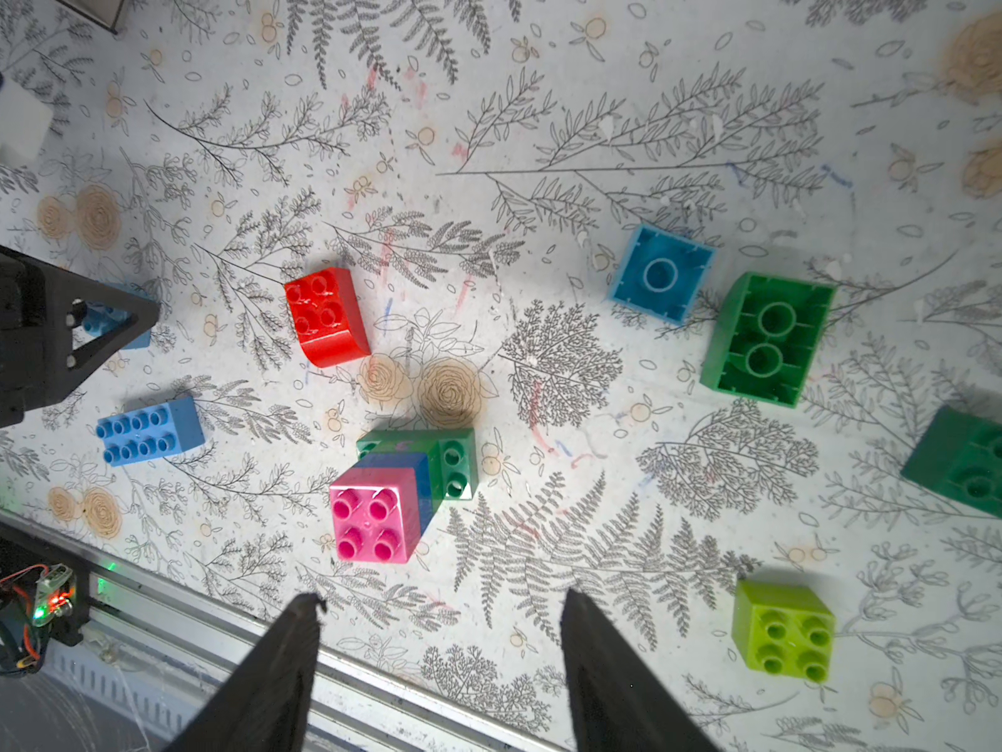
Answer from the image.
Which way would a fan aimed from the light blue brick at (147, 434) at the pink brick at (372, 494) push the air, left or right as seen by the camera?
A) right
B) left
A
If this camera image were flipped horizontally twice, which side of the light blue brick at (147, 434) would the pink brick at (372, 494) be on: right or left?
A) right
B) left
A
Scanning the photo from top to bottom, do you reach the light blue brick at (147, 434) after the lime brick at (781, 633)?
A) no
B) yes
A
